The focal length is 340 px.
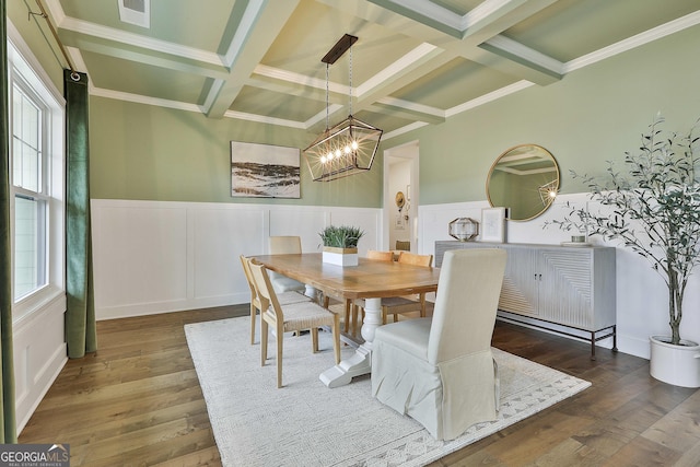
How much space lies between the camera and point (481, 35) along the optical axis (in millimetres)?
2543

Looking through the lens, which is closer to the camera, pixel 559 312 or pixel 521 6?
pixel 521 6

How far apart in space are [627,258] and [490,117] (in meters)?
2.06

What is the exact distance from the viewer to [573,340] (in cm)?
325

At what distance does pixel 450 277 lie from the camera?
65.0 inches

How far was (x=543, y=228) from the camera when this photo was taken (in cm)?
354

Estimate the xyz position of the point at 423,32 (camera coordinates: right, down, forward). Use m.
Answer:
(0.54, -1.47, 2.49)

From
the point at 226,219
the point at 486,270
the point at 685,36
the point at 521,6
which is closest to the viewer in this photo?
the point at 486,270

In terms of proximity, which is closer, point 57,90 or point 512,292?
point 57,90

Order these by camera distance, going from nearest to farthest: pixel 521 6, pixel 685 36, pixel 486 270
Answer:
pixel 486 270 → pixel 521 6 → pixel 685 36

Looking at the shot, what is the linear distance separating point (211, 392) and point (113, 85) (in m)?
3.55

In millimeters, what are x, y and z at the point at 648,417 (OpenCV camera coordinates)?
(1692, 1043, 1941)

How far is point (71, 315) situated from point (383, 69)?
11.6ft

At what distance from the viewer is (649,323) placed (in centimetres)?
282

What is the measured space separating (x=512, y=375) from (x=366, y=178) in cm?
399

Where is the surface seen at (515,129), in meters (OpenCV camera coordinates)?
(1.84, -1.15, 3.79)

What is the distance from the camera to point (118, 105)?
402cm

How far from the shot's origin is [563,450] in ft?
5.44

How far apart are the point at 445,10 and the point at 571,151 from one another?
1877mm

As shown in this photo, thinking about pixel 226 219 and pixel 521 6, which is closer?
pixel 521 6

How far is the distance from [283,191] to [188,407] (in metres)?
3.43

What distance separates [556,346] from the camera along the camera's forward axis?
10.2ft

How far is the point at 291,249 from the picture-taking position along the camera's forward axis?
13.9 ft
